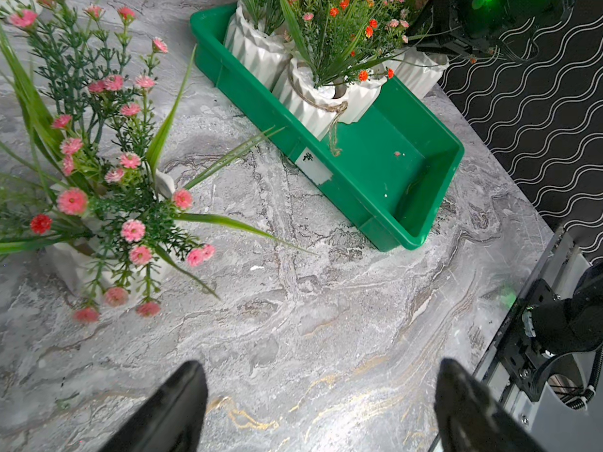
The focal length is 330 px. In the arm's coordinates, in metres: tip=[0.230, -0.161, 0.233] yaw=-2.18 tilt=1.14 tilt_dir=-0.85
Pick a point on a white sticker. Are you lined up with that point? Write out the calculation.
White sticker: pixel (308, 163)
Spot straight below the gripper: (196, 419)
Offset right in the picture ≈ 0.075 m
Offset up in the picture ≈ 0.252 m
Picture right, in the arm's axes = (cos(yaw), sin(yaw)) = (cos(-2.18), sin(-2.18)) = (-0.572, -0.820)
Picture up, in the arm's axes = (-sin(yaw), cos(yaw)) = (0.820, -0.572)
Move = offset right × picture right + offset up × picture up = 0.075 × (-0.572, -0.820) + 0.252 × (0.820, -0.572) = (0.164, -0.206) m
New position = tip + move = (0.230, -0.161) + (0.164, -0.206) = (0.394, -0.367) m
Distance to move = √(0.164² + (-0.206)²) = 0.263 m
Lined up (within 0.02 m)? 0.263 ≥ 0.02, so no
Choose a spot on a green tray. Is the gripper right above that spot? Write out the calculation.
Green tray: pixel (386, 189)
Spot straight below the gripper: (196, 419)
Offset right in the picture ≈ 0.215 m
Offset up in the picture ≈ 0.277 m
Picture right, in the arm's axes = (cos(yaw), sin(yaw)) = (cos(-2.18), sin(-2.18)) = (-0.572, -0.820)
Picture up, in the arm's axes = (-sin(yaw), cos(yaw)) = (0.820, -0.572)
Move = offset right × picture right + offset up × picture up = 0.215 × (-0.572, -0.820) + 0.277 × (0.820, -0.572) = (0.104, -0.335) m
New position = tip + move = (0.230, -0.161) + (0.104, -0.335) = (0.334, -0.496) m
Distance to move = √(0.104² + (-0.335)²) = 0.351 m
Lined up (within 0.02 m)? 0.351 ≥ 0.02, so no
